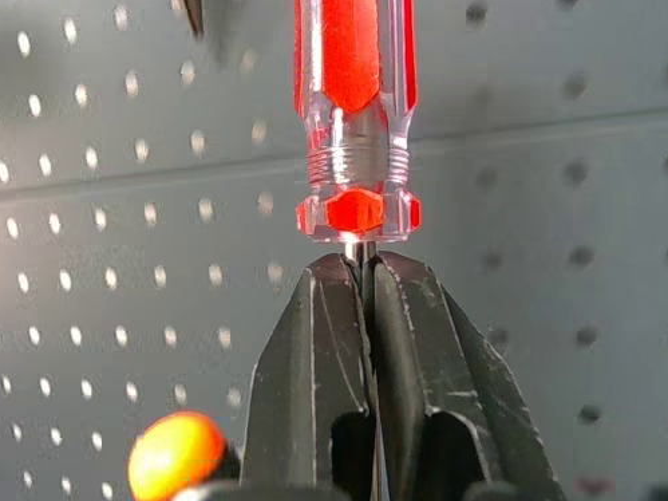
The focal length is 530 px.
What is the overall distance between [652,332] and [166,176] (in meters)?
0.173

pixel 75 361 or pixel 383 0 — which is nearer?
pixel 383 0

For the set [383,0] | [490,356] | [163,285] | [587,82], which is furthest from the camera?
[163,285]

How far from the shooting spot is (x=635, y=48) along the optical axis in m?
0.145

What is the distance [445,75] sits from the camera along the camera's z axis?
0.161 metres

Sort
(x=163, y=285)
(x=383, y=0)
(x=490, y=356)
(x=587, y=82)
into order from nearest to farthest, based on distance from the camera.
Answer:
(x=490, y=356)
(x=383, y=0)
(x=587, y=82)
(x=163, y=285)

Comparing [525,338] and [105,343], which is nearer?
[525,338]

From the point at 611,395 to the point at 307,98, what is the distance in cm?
13.5

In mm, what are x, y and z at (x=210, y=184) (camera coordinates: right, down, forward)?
(-46, -25, 196)

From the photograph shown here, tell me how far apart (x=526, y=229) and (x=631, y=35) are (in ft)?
0.200

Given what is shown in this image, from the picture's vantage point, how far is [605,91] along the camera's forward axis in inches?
5.89

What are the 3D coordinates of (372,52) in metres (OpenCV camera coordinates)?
(0.007, -0.036, 0.094)

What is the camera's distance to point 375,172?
94 mm

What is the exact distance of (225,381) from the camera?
0.211 metres

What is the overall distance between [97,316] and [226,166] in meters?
0.093

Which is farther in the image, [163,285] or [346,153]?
[163,285]

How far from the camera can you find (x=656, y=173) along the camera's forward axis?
150 millimetres

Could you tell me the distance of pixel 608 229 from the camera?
0.515ft

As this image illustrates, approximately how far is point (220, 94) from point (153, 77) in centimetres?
2.9

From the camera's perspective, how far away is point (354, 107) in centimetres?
9.4

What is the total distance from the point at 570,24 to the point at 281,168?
100 mm

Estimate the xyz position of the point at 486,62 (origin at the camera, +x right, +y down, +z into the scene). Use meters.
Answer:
(0.046, -0.057, 0.157)

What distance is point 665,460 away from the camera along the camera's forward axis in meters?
0.166
